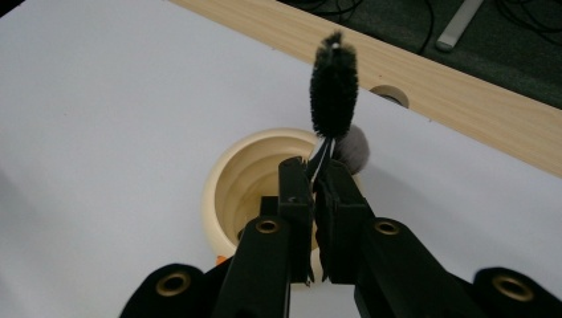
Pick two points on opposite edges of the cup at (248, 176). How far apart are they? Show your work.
True span ~ 8.4 cm
Edge pixels: (204, 233), (286, 128)
Span in pixels = sqrt((286 - 204)**2 + (233 - 128)**2) = 133 px
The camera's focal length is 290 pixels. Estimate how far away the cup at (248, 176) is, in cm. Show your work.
Distance from the camera = focal length * true span / span in pixels = 290 * 8.4 / 133 = 18.3 cm
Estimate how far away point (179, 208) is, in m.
0.278
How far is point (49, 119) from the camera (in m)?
0.345
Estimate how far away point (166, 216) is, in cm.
27.6
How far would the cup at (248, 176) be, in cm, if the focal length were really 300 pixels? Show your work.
Distance from the camera = focal length * true span / span in pixels = 300 * 8.4 / 133 = 18.9 cm
